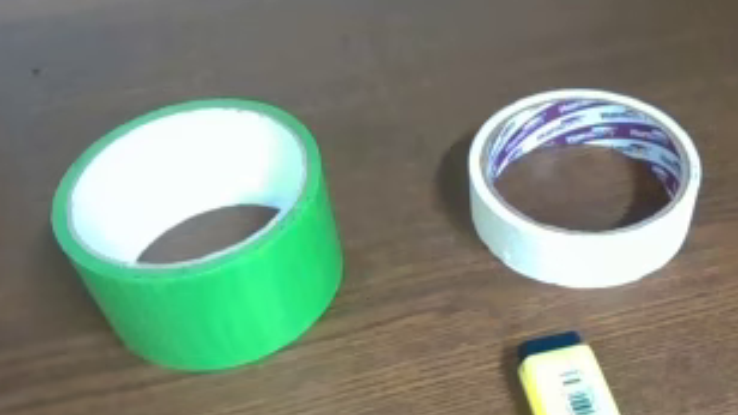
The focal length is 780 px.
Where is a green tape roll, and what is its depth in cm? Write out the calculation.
Pixel: (209, 154)
Endpoints: (148, 115), (267, 354)
Size in pixels = √((267 − 148)² + (354 − 115)²) = 267 px
True size ≈ 9.7 cm
Distance = focal length × true size ÷ size in pixels = 780 × 9.7 ÷ 267 = 28.3 cm
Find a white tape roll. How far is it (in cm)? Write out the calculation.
Pixel: (581, 260)
Endpoints: (470, 188), (698, 188)
Size in pixels = 698 − 470 = 228 px
True size ≈ 8.5 cm
Distance = focal length × true size ÷ size in pixels = 780 × 8.5 ÷ 228 = 29.1 cm
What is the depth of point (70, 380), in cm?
26.8
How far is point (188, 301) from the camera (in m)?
0.241
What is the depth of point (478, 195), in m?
0.294
